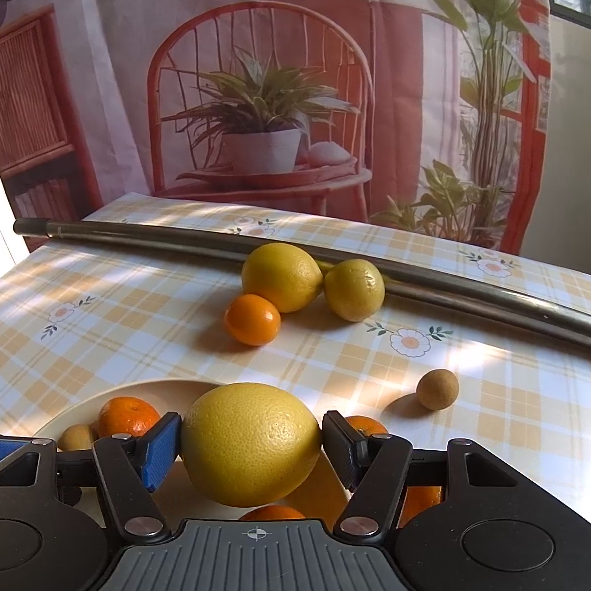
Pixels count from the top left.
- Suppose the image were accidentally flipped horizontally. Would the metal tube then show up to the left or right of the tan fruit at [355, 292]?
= left
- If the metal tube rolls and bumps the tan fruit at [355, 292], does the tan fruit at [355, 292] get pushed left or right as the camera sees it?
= left
